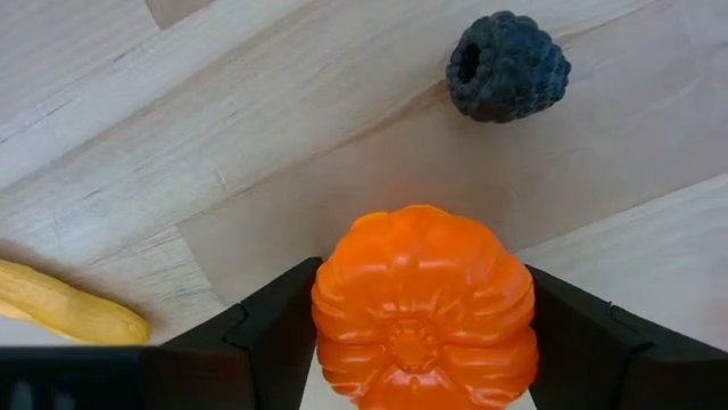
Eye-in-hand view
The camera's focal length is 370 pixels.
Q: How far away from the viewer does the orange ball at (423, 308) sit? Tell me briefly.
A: Around 0.074m.
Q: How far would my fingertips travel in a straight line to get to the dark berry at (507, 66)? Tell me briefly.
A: Something like 0.063m.
